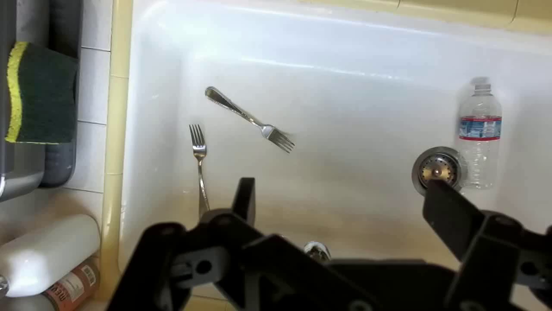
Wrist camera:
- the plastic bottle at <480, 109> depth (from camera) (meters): 0.59
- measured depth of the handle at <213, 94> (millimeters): 646
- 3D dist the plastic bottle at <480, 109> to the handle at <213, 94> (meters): 0.51
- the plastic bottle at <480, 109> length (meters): 0.20
